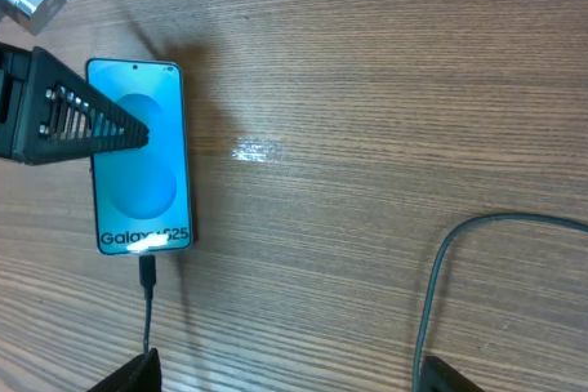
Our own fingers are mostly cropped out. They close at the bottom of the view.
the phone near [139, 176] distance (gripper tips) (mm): 256
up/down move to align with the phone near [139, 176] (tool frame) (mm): down: 28
